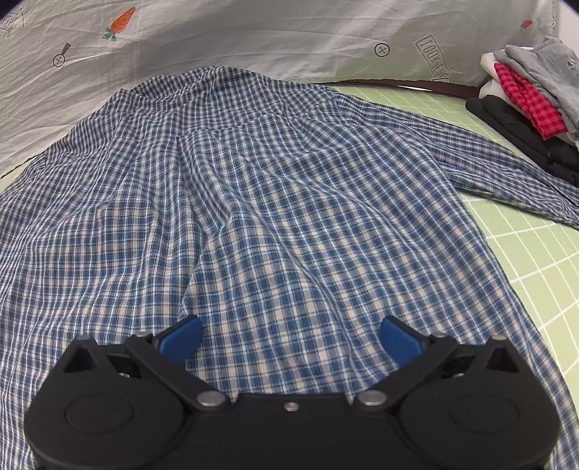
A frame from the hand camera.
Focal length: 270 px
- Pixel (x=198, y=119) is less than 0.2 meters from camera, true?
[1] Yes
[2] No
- 2
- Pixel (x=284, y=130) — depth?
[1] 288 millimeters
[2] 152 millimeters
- 1
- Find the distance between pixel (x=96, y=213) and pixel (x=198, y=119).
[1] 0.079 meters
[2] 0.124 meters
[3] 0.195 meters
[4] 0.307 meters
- 3
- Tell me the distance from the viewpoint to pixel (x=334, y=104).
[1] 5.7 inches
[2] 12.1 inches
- 2
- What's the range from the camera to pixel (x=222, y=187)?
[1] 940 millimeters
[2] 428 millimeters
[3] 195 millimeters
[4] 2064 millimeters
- 3
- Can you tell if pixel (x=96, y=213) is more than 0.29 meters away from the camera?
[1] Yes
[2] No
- 2
